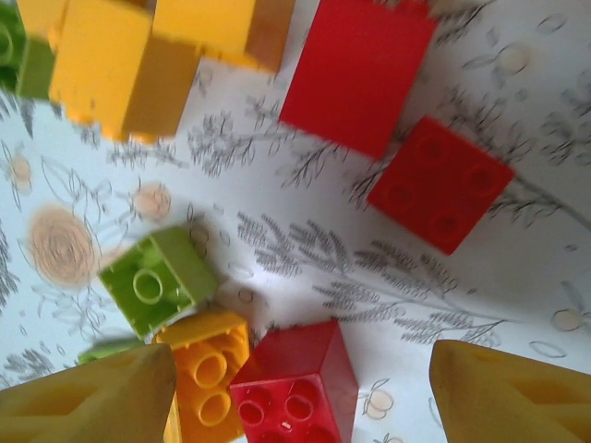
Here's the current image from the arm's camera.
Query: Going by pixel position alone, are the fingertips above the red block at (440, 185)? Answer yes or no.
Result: No
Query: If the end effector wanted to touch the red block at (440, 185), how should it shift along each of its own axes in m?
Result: right 0.041, up 0.036, forward 0.031
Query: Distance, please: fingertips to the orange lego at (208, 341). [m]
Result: 0.056
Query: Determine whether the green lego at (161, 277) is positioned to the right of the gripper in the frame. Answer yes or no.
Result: No
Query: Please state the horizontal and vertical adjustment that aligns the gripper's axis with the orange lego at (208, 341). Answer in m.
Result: left 0.035, down 0.027
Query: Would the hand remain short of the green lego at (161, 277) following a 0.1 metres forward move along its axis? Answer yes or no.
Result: No
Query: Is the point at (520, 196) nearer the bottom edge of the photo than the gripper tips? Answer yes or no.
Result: No
